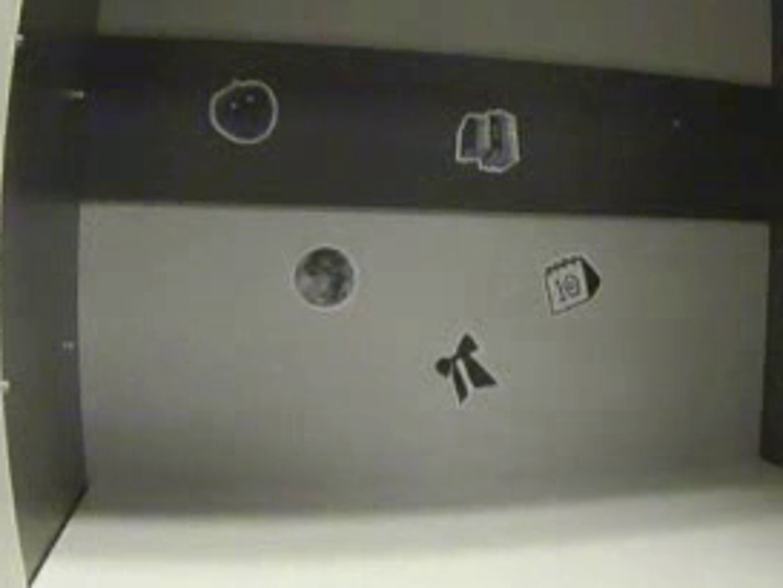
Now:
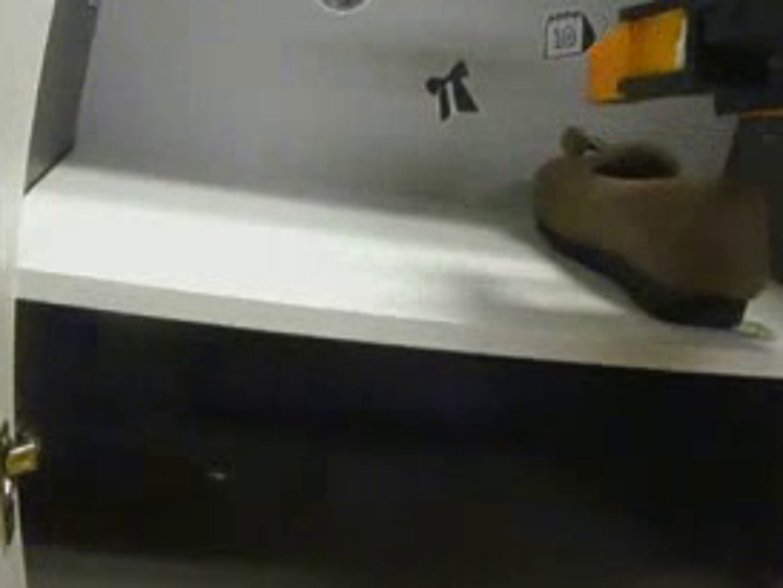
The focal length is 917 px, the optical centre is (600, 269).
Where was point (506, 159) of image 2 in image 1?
[536, 433]
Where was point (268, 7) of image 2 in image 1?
[252, 319]
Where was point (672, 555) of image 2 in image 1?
out of view
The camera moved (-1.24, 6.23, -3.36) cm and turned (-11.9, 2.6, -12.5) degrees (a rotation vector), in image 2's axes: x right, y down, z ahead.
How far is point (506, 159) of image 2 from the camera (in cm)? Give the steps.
Same point in image 1: (536, 433)
Lens distortion: too large to triangulate
Depth by eye ≈ 67.3 cm
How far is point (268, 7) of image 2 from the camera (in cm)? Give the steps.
Same point in image 1: (252, 319)
Lens distortion: too large to triangulate
Depth by eye ≈ 57.4 cm
